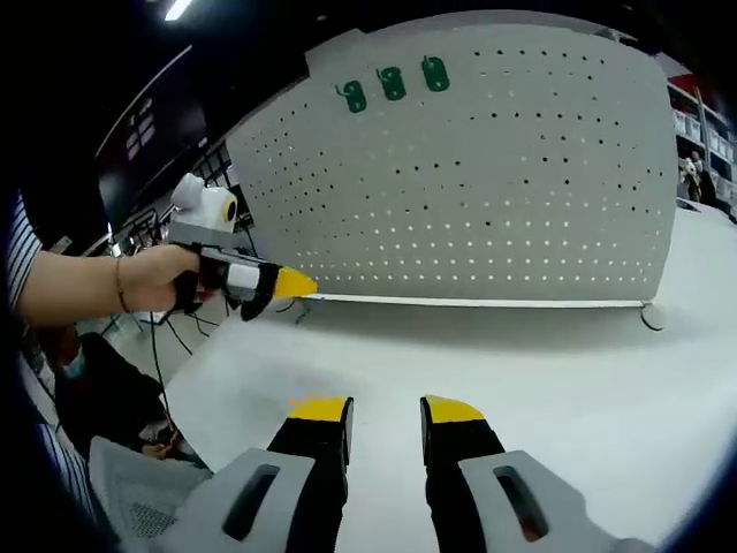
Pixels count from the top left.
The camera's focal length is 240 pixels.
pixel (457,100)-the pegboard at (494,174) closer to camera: pixel (457,100)
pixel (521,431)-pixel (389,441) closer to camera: pixel (521,431)
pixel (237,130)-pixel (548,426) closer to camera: pixel (548,426)
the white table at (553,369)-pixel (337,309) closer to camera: the white table at (553,369)
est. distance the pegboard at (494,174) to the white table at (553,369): 23 centimeters
